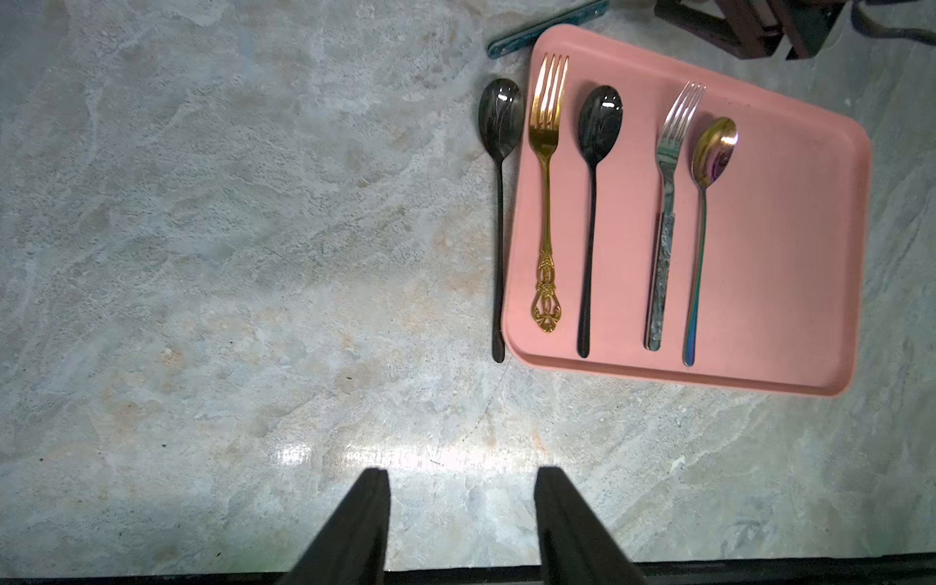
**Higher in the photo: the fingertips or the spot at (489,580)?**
The fingertips

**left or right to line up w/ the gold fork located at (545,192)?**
Right

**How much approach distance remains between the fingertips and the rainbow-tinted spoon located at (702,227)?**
Roughly 24.2 centimetres

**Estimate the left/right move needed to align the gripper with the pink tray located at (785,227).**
Right 32.9 centimetres

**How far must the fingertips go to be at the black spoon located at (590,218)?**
Roughly 25.2 centimetres

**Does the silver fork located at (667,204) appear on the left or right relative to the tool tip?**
Right

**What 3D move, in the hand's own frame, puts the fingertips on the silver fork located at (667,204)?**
Right 18.8 centimetres, up 2.2 centimetres, forward 24.2 centimetres

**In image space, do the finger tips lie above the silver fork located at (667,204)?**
No

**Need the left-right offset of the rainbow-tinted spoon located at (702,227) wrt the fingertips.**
Right 22.7 centimetres

